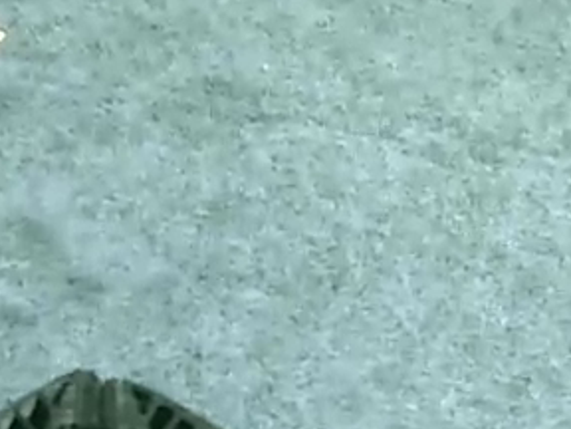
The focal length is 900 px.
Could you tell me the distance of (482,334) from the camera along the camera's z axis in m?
0.218

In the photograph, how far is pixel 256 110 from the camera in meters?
0.221

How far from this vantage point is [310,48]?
23.5cm

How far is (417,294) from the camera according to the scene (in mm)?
216

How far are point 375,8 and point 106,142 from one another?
0.089m

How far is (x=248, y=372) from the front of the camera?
0.192 metres

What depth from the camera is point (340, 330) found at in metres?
0.204

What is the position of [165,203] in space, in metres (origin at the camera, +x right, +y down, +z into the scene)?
(-0.027, -0.002, 0.201)

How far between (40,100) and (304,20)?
2.99 inches

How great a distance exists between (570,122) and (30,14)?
0.144 m

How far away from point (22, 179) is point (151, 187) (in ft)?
0.096

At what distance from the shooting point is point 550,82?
0.258m

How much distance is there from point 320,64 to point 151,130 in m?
0.051

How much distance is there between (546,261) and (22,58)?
136 millimetres

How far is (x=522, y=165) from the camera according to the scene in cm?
24.2

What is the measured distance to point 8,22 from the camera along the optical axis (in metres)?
0.204

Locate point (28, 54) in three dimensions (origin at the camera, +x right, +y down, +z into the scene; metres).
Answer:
(-0.059, -0.037, 0.203)

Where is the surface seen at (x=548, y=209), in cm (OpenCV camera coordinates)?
(6.5, -0.1, 23.9)
